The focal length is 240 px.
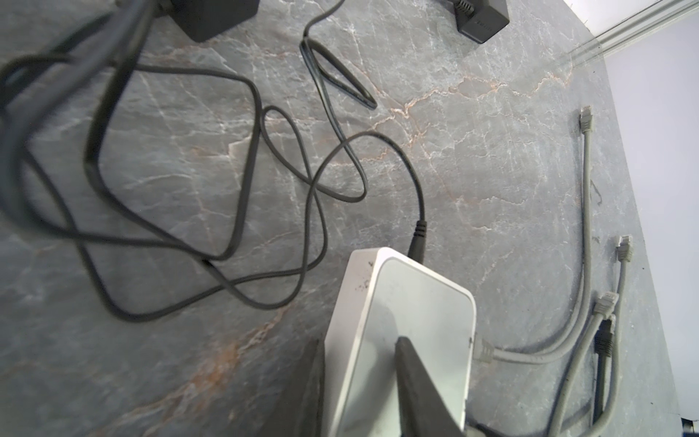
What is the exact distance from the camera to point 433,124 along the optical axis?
0.549ft

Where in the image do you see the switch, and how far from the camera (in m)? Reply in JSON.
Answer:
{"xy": [409, 302], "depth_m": 0.101}

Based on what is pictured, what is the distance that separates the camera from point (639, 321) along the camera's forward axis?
0.360m

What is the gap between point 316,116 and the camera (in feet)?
0.394

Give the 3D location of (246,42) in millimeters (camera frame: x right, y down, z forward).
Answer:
(-46, -70, 107)

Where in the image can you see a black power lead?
[418, 234]

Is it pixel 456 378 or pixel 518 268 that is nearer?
pixel 456 378

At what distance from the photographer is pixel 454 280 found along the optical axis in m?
0.156

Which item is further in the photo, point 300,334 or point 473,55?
point 473,55

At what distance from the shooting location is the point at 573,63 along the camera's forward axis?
368mm

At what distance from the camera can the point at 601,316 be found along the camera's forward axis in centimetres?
26.0

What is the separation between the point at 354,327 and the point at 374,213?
0.058m

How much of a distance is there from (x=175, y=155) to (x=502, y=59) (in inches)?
11.22

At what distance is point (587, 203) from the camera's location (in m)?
0.302

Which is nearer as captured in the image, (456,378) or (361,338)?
(361,338)

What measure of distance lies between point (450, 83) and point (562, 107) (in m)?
0.232

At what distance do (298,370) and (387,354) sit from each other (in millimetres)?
34

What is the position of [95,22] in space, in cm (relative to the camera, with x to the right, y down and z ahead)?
(-8.3, -5.8, 7.9)

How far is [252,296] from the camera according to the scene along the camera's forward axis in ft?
0.309
